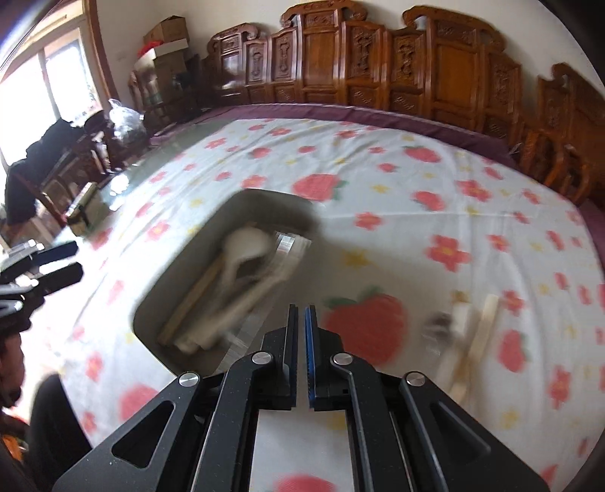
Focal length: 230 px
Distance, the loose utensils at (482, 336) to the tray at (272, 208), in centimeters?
27cm.
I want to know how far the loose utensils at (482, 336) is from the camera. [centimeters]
17cm.
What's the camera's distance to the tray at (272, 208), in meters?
0.27m.
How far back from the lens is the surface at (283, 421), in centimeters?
15cm.
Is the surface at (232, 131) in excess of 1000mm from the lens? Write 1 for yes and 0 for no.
0
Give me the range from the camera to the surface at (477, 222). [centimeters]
26cm.
